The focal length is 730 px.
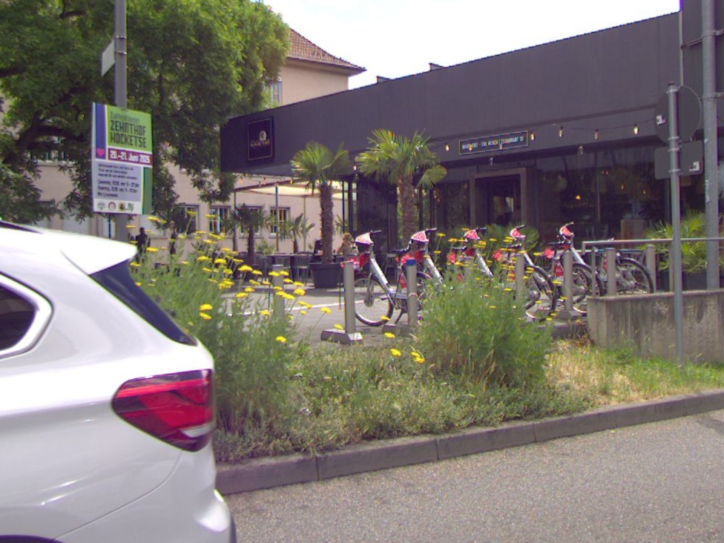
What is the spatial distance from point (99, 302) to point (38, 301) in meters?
1.32

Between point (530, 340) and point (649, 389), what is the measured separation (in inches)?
60.4

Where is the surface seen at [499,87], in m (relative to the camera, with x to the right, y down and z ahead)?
(2.60, -3.40, 14.21)

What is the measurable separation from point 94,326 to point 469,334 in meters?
4.35

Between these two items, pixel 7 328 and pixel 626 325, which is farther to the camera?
pixel 626 325

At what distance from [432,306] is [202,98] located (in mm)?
12978

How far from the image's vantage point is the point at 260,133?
61.6 ft

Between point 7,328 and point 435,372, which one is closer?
point 7,328

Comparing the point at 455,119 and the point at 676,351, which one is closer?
the point at 676,351

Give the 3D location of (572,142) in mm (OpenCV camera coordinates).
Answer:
(4945, -2948, 17821)

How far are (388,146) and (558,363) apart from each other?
8186 mm

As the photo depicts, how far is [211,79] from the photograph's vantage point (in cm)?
1495

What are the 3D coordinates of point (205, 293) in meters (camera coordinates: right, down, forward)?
(-0.49, 0.07, 2.24)

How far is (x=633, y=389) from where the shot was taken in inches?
277

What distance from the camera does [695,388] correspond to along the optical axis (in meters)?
7.34

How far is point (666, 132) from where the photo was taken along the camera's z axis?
26.7 ft

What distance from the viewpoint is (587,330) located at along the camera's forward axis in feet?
29.0

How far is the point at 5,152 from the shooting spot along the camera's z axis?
1750cm

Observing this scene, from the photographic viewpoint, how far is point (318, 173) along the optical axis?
1631 cm

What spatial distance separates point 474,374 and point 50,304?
4.73 m

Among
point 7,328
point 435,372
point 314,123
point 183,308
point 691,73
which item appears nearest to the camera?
point 183,308

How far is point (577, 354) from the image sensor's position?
795 centimetres

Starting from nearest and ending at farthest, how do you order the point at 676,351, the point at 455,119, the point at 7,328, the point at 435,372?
the point at 7,328, the point at 435,372, the point at 676,351, the point at 455,119
